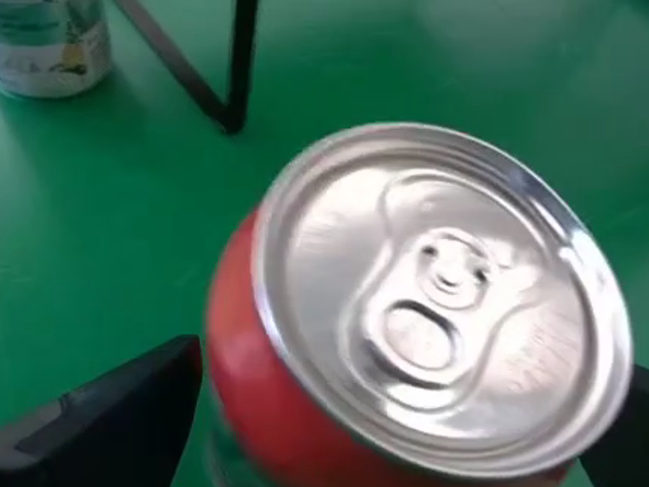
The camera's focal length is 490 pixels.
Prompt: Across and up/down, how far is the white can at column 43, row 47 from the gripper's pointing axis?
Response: 12.9 centimetres left; 7.4 centimetres up

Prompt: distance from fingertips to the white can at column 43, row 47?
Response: roughly 19.2 centimetres

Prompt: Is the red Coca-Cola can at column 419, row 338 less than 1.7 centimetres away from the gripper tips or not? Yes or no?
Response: no

